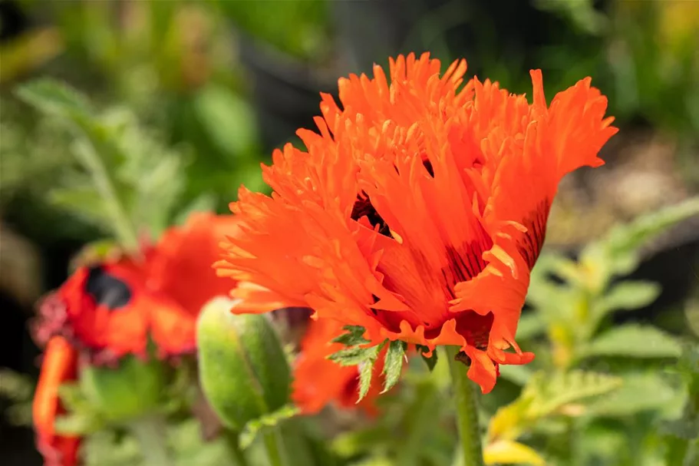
**Question:** Which of the orange poppy flower at (417, 207) and the unopened poppy bud at (241, 364) is at the front, depth-wise?
**Answer:** orange poppy flower

**Question:** The dark flower center at (107, 289) — depth? [inches] Digits only.
**Answer:** 20.0

**Question:** Out of the sunlit leaf at (394, 364) and the spot at pixel (129, 194), which one is the farther away?
**Answer:** spot at pixel (129, 194)

**Question:** How far apart are the sunlit leaf at (394, 364) and the green leaf at (634, 343) in real space, point to point? [inches] Digits only.
**Answer:** 7.0

**Question:** The spot at pixel (167, 401) is how far from the camera? [inches] Digits only.
**Answer:** 20.1

**Question:** Can you estimate how far the orange poppy flower at (417, 207) is from the unopened poppy bud at (241, 364)? [inches] Digits only.
**Answer:** 4.0

**Question:** Which is the more faraway one, the spot at pixel (492, 113) or the green leaf at (634, 343)?
**Answer:** green leaf at (634, 343)

**Question:** How far away does the spot at pixel (486, 91) sit from the point where this was shot? [inches] Digits only.
**Answer:** 15.2

